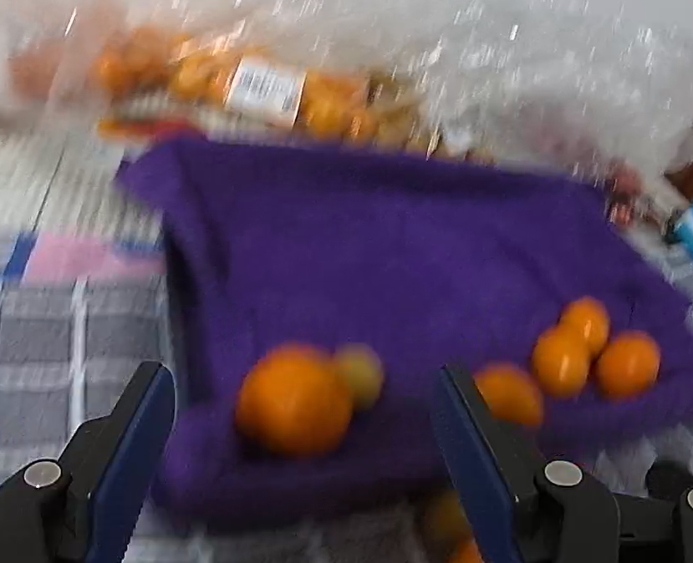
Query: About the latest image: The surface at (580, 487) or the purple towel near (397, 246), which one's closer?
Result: the surface at (580, 487)
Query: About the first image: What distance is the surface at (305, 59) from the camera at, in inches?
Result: 14.8in
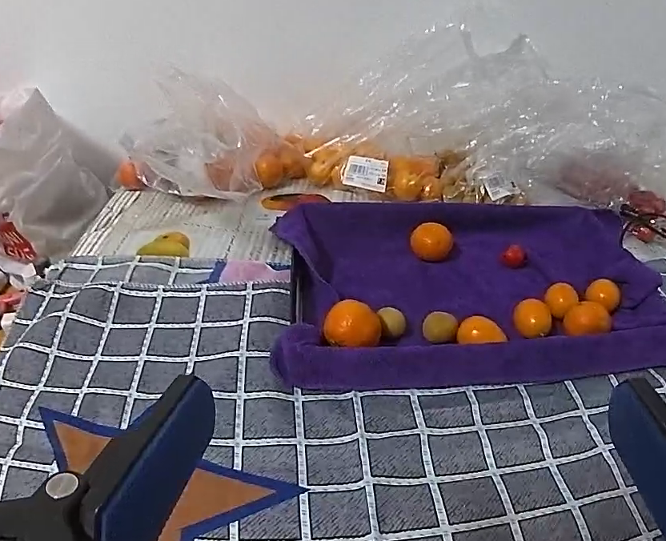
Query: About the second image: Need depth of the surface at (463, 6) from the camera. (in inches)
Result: 21.3in
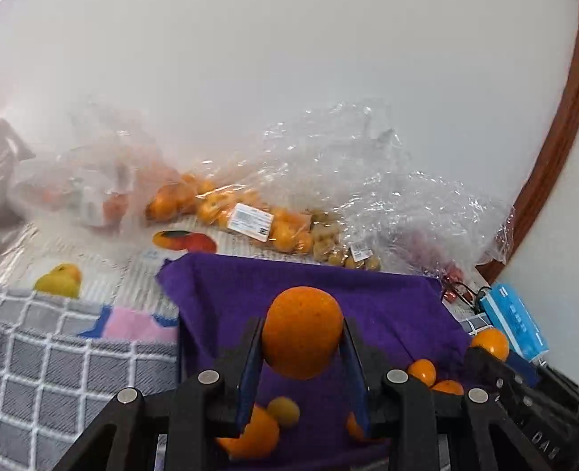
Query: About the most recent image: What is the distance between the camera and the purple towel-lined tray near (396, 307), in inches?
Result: 13.4in
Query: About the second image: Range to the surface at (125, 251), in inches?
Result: 19.0in
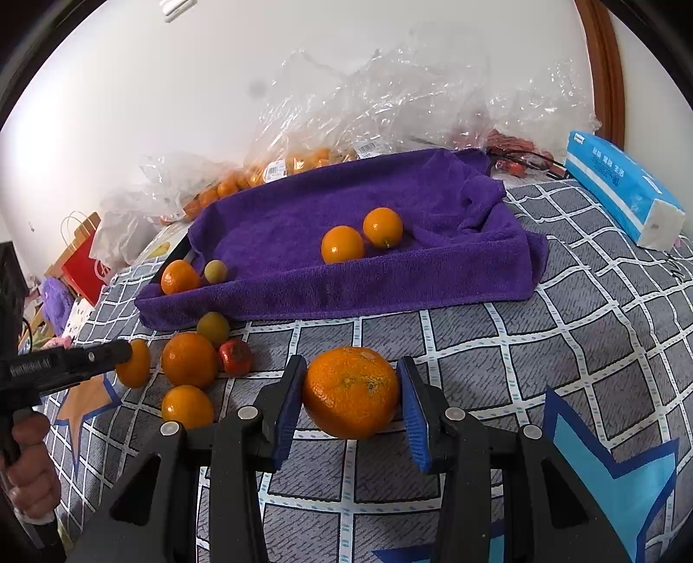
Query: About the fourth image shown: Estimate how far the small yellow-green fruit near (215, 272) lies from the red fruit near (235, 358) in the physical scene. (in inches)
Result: 4.3in
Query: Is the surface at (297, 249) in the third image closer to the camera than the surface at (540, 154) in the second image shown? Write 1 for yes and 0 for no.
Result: 1
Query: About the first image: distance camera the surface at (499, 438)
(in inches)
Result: 3.4in
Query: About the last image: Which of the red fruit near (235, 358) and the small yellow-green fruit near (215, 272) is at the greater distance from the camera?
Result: the small yellow-green fruit
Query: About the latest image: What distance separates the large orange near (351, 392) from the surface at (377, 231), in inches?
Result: 5.2in
